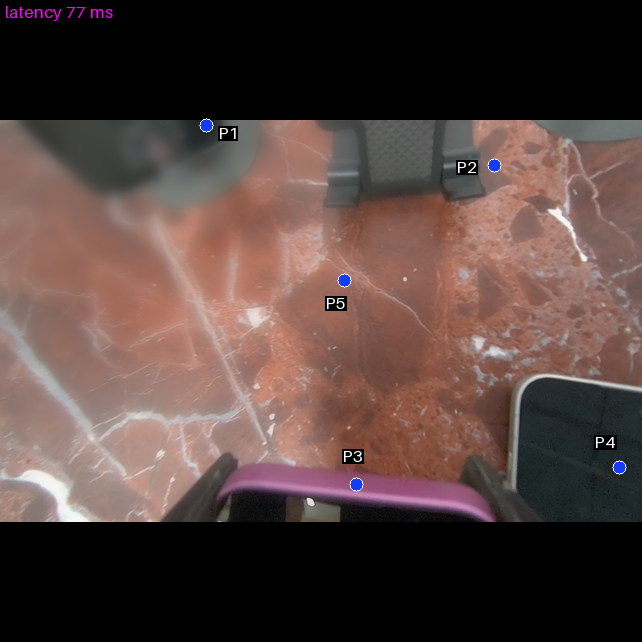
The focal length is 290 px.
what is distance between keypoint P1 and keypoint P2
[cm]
about 13.7 cm
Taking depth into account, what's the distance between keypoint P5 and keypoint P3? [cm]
about 9.6 cm
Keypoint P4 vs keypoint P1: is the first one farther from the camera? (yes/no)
no
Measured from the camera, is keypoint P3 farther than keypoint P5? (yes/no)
no
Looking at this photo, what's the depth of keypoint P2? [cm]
about 13.6 cm
